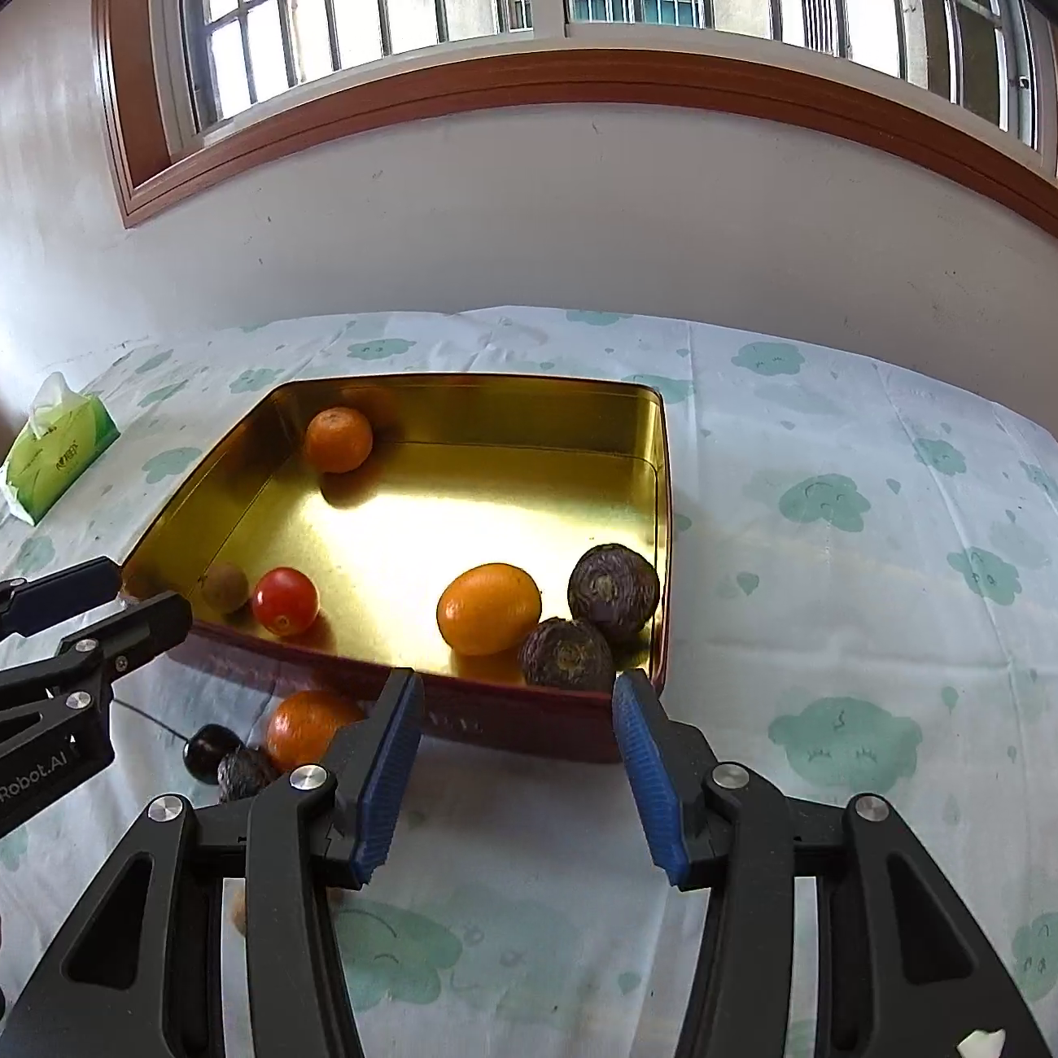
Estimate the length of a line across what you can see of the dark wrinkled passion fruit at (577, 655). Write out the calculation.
Physical size ≈ 3.3 cm
Edge pixels: (521, 647), (613, 661)
Size in the image = √((613 − 521)² + (661 − 647)²) = 93 px
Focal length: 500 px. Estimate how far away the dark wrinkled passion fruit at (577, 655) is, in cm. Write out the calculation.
Distance from the camera = focal length × physical size ÷ size in the image = 500 × 3.3 ÷ 93 = 17.7 cm
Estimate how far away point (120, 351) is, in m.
0.799
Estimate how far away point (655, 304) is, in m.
0.513
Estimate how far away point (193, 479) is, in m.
0.224
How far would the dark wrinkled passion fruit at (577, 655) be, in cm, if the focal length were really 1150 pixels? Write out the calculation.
Distance from the camera = focal length × physical size ÷ size in the image = 1150 × 3.3 ÷ 93 = 40.8 cm
